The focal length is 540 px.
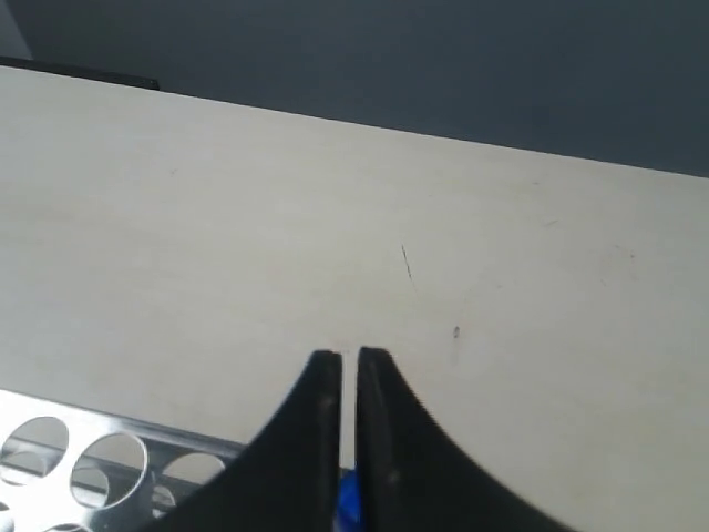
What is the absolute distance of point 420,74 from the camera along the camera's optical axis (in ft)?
2.417

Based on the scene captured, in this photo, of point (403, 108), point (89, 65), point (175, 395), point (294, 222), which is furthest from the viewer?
point (89, 65)

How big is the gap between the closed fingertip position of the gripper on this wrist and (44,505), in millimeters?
114

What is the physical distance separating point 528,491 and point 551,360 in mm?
68

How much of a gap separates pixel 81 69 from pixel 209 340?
2.998 feet

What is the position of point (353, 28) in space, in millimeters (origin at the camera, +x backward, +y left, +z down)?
(-730, -1, -287)

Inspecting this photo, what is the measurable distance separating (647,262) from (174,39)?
794 mm

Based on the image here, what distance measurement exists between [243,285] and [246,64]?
616 millimetres

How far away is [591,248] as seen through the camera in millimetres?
330

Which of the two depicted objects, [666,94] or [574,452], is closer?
[574,452]

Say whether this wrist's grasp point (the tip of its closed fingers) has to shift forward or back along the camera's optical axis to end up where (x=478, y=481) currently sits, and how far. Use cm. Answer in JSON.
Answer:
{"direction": "back", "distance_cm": 4.9}

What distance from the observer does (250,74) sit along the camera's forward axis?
859 mm

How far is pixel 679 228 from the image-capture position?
33.8 centimetres

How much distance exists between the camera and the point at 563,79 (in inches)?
26.19

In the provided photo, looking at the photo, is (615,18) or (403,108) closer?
(615,18)

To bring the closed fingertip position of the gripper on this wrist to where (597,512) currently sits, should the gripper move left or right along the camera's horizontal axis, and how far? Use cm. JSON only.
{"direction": "right", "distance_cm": 10.0}

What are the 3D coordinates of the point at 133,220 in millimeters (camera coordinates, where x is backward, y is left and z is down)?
(-373, 149, -16)

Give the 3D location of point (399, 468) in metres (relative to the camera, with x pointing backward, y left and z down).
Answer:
(-0.073, -0.006, 0.030)

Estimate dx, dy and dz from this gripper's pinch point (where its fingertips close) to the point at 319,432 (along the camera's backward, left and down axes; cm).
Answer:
(3.8, 0.4, -0.3)

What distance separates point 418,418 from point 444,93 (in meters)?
0.703

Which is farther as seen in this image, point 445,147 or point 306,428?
point 445,147

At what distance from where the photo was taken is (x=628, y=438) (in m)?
0.244

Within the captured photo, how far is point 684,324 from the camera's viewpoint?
11.30 inches

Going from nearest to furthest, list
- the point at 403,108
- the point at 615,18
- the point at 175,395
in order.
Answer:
the point at 175,395
the point at 615,18
the point at 403,108

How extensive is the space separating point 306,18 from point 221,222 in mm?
482

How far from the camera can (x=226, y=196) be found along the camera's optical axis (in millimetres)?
387

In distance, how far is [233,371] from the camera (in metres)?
0.281
